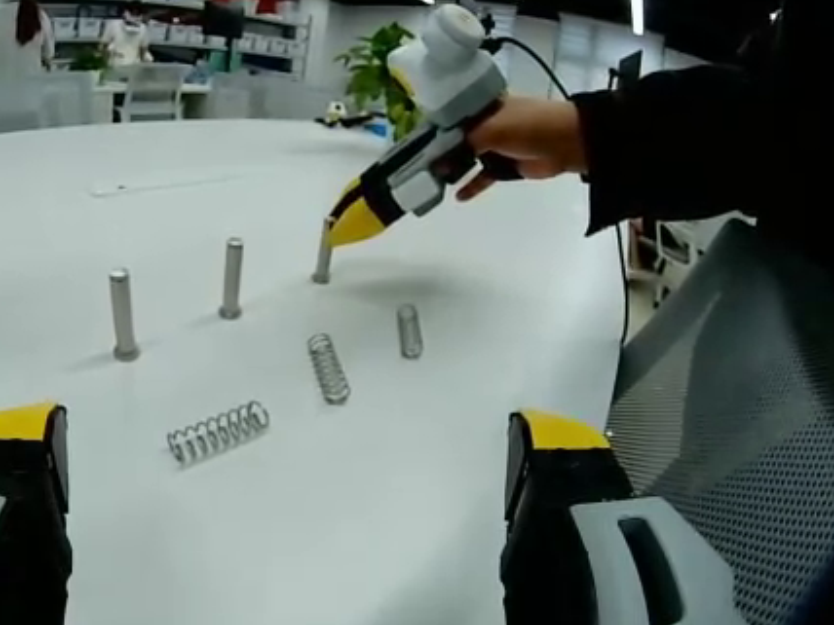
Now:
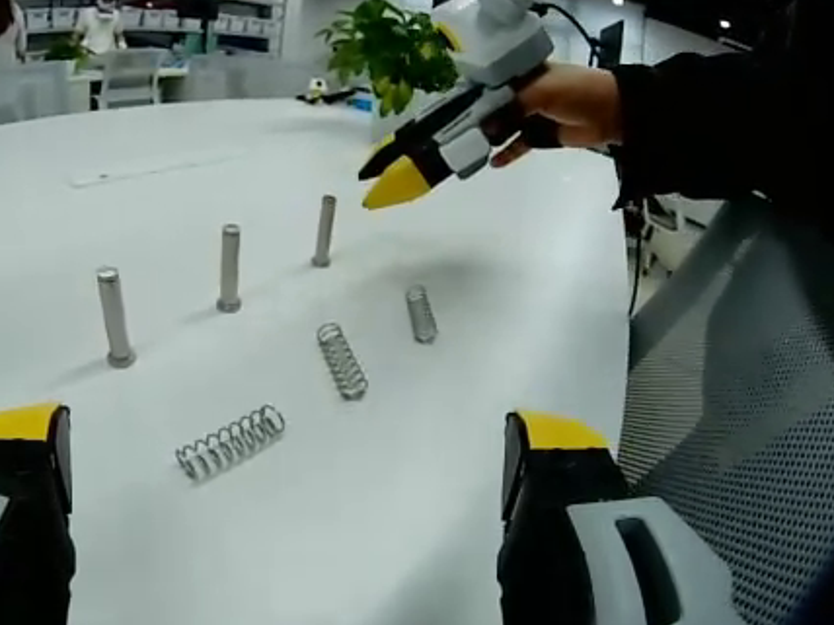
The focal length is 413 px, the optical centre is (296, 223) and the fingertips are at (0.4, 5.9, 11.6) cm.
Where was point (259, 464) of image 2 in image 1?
[245, 455]
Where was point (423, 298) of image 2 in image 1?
[414, 317]
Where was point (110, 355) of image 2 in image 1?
[116, 349]
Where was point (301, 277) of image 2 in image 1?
[299, 291]
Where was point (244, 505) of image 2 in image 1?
[226, 489]
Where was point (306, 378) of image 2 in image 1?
[294, 382]
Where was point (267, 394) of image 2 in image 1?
[256, 392]
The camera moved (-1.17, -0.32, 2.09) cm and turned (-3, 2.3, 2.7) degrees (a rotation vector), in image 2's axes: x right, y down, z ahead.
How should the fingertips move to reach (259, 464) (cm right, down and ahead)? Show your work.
Match in image 1: (245, 455)
Lens distortion: large, but it has little effect on this depth
Without the rotation = (245, 455) rotated by (3, -2.3, -2.7) degrees = (240, 431)
Parallax in y = 431 - 464 = -33 px
Pixels from centre = 431 - 223 = 208 px
Depth = (focal length * move down - pixels from centre * move ahead) / parallax = (413 * (-0.32) - 208 * 2.09) / (-33) = (-132.16 - 434.72) / (-33) = -566.88 / (-33) = 17.2 cm
Right of the camera: about -1.8 cm
Down from the camera: about 11.5 cm
Offset = (right, down, depth) - fingertips = (-1.8, 11.5, 17.2) - (0.4, 5.9, 11.6) = (-2.2, 5.6, 5.6) cm
Would closing now pinch that exact spot? no
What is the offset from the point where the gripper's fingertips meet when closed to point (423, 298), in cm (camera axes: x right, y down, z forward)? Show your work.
Match in image 1: (414, 317)
Lens distortion: small
Without the rotation = (414, 317) rotated by (3, -2.3, -2.7) degrees = (399, 288)
Parallax in x = 399 - 423 = -24 px
Pixels from centre = 399 - 296 = 103 px
Depth = (focal length * move right - pixels from centre * move ahead) / parallax = (413 * (-1.17) - 103 * 2.09) / (-24) = (-483.21 - 215.27) / (-24) = -698.48 / (-24) = 29.1 cm
Right of the camera: about 9.4 cm
Down from the camera: about 5.6 cm
Offset = (right, down, depth) - fingertips = (9.4, 5.6, 29.1) - (0.4, 5.9, 11.6) = (9.0, -0.3, 17.5) cm
Would closing now pinch that exact spot? no
